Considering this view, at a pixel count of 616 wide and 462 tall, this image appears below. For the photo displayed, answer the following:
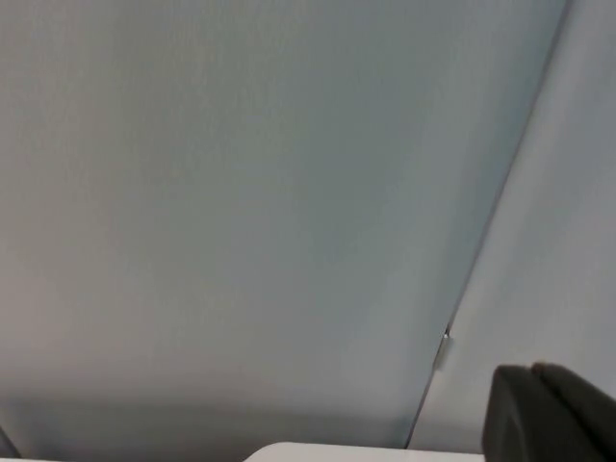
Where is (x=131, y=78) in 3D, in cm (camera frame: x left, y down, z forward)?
(9.4, -9.1, 31.6)

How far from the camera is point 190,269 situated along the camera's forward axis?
1.352 feet

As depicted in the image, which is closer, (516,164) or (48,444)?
(516,164)

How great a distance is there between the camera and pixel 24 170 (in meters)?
0.364

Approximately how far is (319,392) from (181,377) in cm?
11.9

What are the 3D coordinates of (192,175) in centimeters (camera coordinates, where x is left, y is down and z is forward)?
(7.0, -4.4, 35.7)

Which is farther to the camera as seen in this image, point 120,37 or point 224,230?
point 224,230

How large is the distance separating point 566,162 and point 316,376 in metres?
0.262

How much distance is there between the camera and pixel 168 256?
15.96 inches

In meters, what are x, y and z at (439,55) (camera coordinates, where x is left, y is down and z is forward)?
(-0.066, -0.096, 0.295)

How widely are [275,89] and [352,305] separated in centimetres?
17.9

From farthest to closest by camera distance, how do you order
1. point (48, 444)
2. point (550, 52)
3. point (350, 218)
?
1. point (48, 444)
2. point (350, 218)
3. point (550, 52)

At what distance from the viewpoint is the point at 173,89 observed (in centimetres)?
31.9

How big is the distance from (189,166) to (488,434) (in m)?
0.270

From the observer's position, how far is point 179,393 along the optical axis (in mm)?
521

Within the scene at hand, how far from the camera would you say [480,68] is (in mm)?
299

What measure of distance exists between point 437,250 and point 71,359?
31.6 cm

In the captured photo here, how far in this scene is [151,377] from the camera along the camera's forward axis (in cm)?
50.6

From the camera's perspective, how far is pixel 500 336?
44.2cm

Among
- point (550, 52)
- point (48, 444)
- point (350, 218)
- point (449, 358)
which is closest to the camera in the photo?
point (550, 52)

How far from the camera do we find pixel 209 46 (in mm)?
300

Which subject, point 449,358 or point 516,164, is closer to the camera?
point 516,164

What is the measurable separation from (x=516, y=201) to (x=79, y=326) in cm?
33.5
